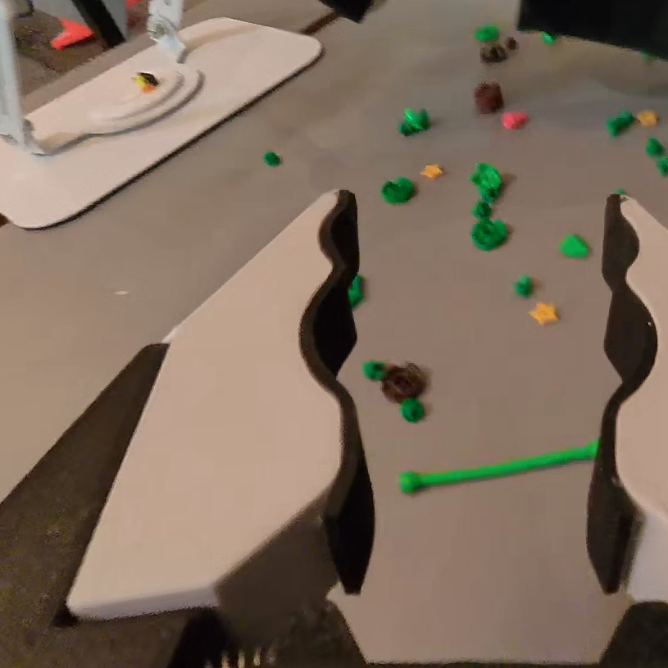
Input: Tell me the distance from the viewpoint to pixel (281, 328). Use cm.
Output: Around 10.0 centimetres.
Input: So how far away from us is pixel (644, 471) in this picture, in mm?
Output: Somewhere near 70 millimetres.
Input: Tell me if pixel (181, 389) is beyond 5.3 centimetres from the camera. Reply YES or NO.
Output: YES.
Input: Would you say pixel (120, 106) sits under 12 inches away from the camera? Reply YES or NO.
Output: NO.
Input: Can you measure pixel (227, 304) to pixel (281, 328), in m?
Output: approx 0.011 metres
